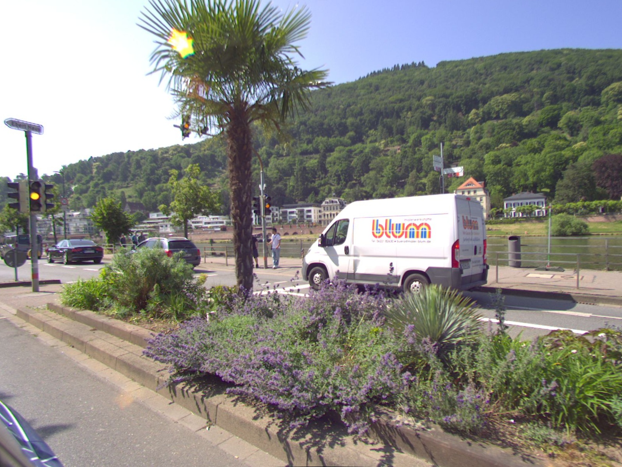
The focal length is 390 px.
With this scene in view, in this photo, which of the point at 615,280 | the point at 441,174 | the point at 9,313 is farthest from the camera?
the point at 441,174

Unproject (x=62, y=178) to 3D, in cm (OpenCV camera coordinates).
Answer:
(-2194, -473, 3505)

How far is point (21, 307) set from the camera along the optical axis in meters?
8.90

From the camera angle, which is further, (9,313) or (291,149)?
(9,313)

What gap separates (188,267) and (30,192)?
7.78m

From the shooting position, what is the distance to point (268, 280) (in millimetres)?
13631

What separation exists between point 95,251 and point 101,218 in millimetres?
10964

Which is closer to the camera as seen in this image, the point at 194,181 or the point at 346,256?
the point at 346,256

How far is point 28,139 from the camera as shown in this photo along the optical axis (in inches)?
446

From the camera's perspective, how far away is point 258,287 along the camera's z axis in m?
11.7

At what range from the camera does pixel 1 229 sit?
57726mm

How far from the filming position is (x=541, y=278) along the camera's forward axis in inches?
438

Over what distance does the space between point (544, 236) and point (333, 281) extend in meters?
8.12

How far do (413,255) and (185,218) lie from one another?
19736 mm

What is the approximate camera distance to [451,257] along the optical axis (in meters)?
8.20

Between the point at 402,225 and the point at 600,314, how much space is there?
4.17 metres

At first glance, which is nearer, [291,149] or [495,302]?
[291,149]

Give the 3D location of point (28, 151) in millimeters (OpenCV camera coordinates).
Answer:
(-8048, -2268, 11351)

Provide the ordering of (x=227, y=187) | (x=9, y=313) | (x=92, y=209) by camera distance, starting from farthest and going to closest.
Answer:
(x=92, y=209), (x=9, y=313), (x=227, y=187)

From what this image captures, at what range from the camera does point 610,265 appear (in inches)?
477

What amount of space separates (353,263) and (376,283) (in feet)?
2.65

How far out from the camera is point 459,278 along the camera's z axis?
8.10 meters

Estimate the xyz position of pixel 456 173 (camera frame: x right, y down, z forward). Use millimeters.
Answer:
(5767, -2293, 15118)
